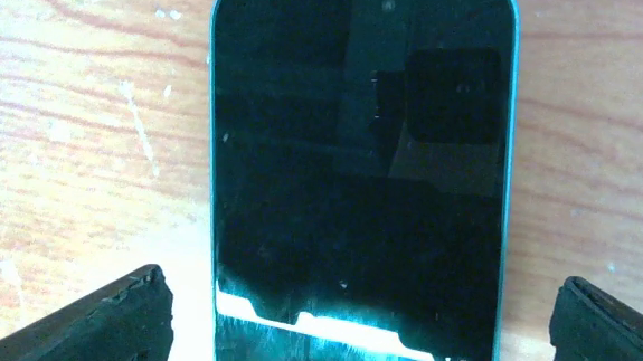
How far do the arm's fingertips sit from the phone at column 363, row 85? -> About 0.045 meters
